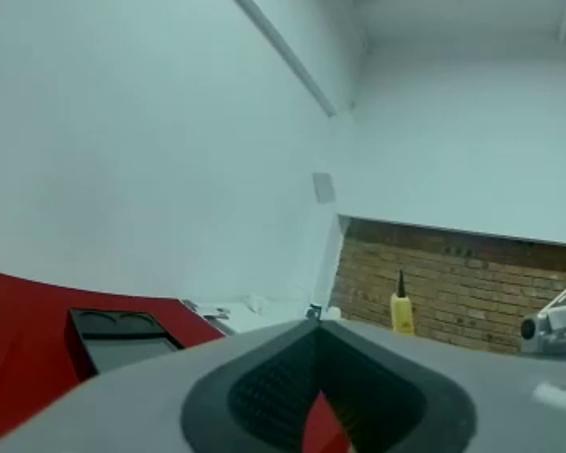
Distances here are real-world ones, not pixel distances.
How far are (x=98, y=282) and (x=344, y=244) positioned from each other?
1002mm

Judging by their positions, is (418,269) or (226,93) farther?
(418,269)

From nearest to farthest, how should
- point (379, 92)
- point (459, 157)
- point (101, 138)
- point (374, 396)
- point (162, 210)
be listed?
point (374, 396), point (101, 138), point (162, 210), point (459, 157), point (379, 92)

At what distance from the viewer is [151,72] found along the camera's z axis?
0.511 meters

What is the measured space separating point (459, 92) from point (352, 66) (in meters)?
0.561

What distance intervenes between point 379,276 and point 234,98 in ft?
3.174

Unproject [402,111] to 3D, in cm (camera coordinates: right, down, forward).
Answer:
(56.5, -54.8, 98.3)

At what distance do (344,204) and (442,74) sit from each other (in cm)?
81.6

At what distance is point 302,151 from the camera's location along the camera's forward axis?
0.973 metres

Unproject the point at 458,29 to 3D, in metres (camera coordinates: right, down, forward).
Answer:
(0.872, -0.991, 0.790)

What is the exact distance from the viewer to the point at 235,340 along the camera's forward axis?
3.76 inches

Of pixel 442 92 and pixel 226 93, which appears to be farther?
pixel 442 92

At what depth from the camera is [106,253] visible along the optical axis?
0.554 metres

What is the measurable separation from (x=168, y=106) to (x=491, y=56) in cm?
138.9

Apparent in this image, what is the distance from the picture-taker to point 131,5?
40.3 centimetres

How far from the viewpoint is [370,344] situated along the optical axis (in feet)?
0.275

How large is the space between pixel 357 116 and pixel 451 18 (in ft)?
2.388

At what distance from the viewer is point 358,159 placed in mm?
1084

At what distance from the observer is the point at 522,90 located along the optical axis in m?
0.648

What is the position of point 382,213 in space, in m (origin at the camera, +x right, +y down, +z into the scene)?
(0.439, -0.051, 1.004)

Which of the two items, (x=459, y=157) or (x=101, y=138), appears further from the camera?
(x=459, y=157)

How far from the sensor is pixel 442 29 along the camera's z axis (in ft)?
2.738

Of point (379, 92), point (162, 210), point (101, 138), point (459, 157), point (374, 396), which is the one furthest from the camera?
point (379, 92)
